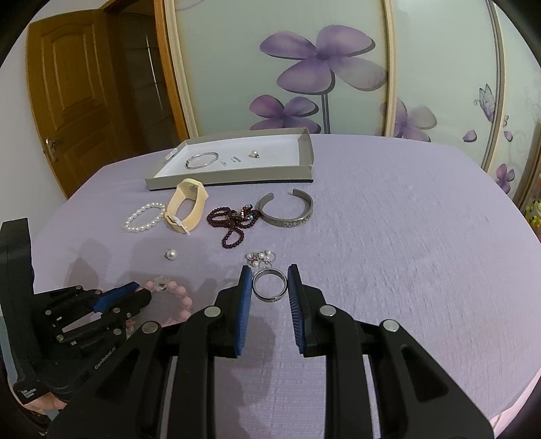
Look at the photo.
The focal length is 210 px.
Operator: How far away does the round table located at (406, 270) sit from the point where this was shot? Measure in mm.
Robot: 174
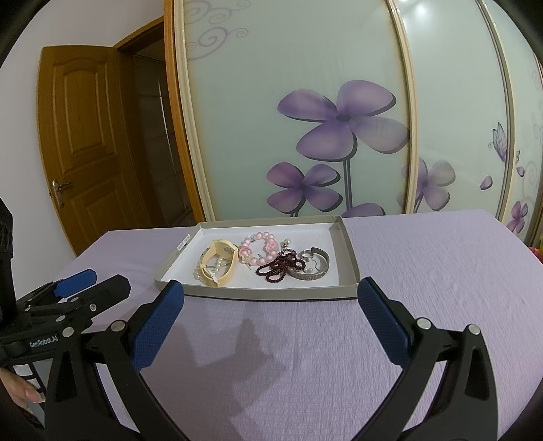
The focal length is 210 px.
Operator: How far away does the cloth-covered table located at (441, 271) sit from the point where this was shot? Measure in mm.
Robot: 240
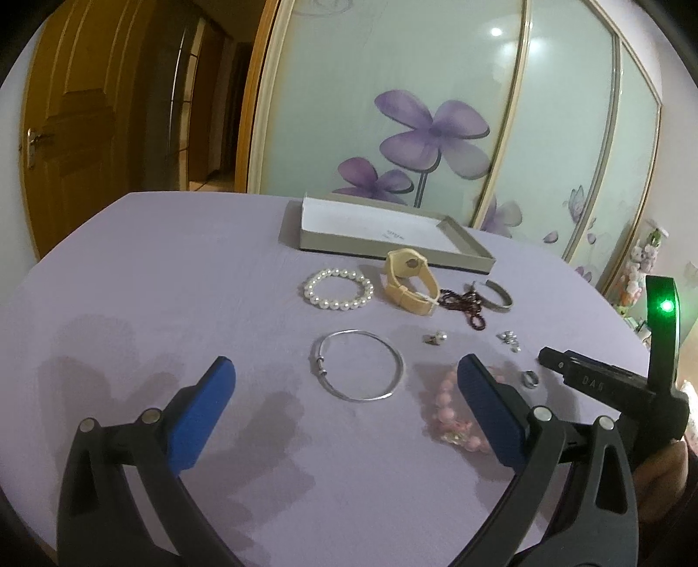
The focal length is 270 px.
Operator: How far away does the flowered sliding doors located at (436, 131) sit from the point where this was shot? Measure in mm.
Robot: 746
